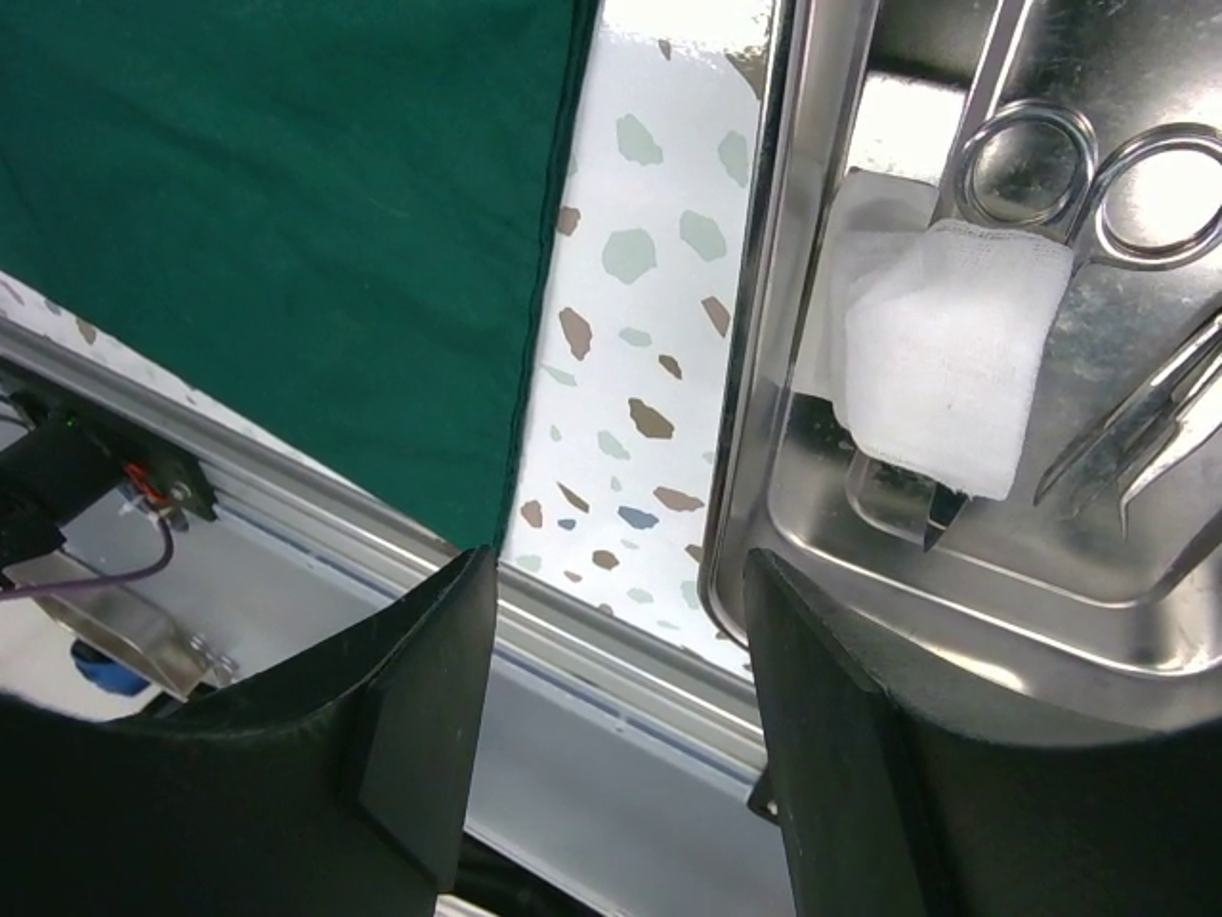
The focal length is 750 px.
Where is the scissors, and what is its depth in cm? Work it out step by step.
Location: (1075, 220)
Edges: (1076, 274), (1096, 140)
Apparent size = √((1096 - 1076)² + (274 - 140)²) = 135 px
Real size ≈ 2.9 cm
Depth = focal length · real size / apparent size = 750 · 2.9 / 135 = 16.1 cm
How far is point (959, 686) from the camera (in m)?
0.079
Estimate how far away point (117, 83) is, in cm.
27.6
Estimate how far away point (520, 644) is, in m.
0.453
